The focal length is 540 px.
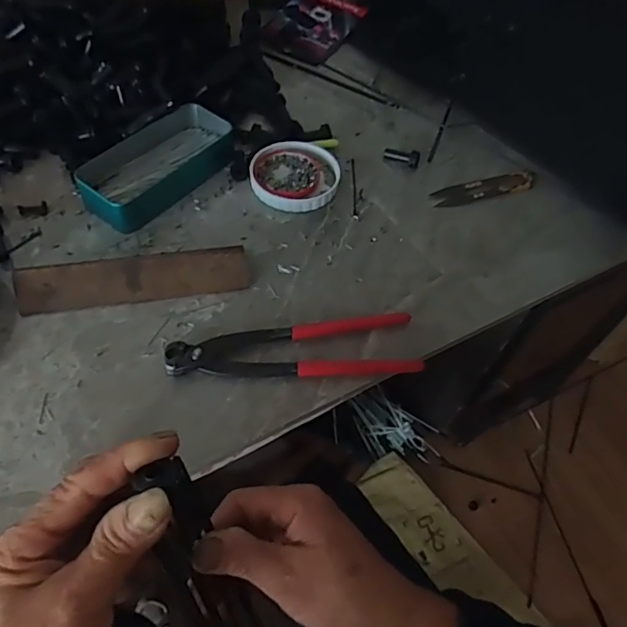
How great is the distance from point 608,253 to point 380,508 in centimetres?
80.1

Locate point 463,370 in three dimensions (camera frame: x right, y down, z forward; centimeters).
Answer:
(27.3, 10.4, 96.9)

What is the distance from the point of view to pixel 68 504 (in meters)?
0.244

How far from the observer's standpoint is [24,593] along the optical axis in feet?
0.748

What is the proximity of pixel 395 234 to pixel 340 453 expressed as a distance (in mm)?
794

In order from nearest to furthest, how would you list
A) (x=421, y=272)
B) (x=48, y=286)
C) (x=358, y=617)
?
(x=358, y=617) → (x=48, y=286) → (x=421, y=272)

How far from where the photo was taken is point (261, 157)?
1.853 feet

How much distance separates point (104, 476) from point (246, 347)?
193 mm

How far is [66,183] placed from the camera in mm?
532

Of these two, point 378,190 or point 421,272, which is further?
point 378,190

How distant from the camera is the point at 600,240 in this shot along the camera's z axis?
56.4 cm

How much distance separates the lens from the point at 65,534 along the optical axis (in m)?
0.243

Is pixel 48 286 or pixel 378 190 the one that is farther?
pixel 378 190

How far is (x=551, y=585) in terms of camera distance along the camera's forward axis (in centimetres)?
110.8

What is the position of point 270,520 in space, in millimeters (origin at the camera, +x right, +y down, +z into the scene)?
(-24, 116, 305)

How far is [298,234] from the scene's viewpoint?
0.515m

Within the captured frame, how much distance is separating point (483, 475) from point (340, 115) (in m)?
0.915

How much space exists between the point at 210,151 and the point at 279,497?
367mm

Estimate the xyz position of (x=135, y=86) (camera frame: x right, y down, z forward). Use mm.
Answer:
(-185, -236, 562)

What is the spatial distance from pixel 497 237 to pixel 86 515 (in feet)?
1.458

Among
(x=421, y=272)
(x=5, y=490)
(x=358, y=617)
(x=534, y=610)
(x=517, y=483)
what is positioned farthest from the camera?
(x=517, y=483)

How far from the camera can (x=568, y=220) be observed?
573mm
